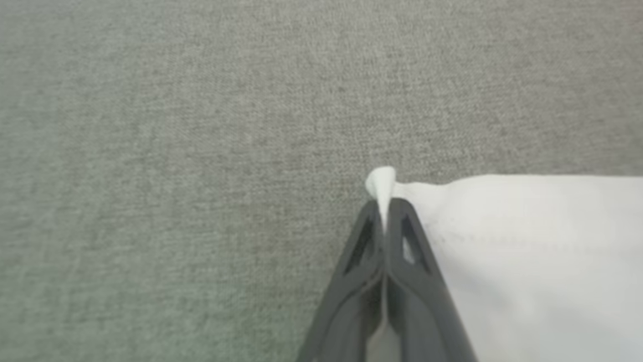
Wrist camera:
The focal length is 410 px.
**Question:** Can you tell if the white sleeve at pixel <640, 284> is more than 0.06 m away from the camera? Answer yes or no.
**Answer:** Yes

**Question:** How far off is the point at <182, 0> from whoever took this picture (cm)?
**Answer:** Its depth is about 14.4 cm.

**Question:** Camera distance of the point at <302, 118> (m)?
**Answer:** The camera is 0.111 m from the point at <302, 118>.

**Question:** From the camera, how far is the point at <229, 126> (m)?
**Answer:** Its depth is about 0.112 m.

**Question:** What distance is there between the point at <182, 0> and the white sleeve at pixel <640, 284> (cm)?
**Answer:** It's about 15.9 cm.

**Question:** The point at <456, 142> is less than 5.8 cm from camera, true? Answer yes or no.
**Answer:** No

